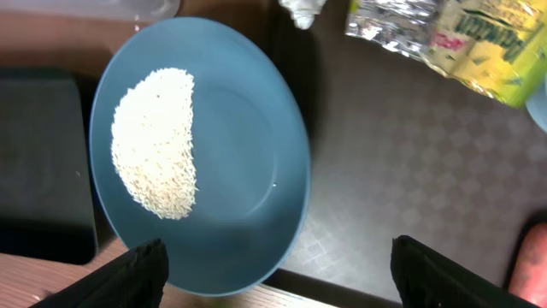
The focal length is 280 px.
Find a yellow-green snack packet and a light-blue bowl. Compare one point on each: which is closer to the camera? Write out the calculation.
Yellow-green snack packet: at (485, 51), depth ≈ 16.4 cm
Light-blue bowl: at (228, 244), depth ≈ 23.9 cm
Compare the depths: 16.4 < 23.9
Closer to the camera: yellow-green snack packet
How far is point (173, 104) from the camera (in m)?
0.238
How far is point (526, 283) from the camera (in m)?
0.200
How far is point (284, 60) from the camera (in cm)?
23.0
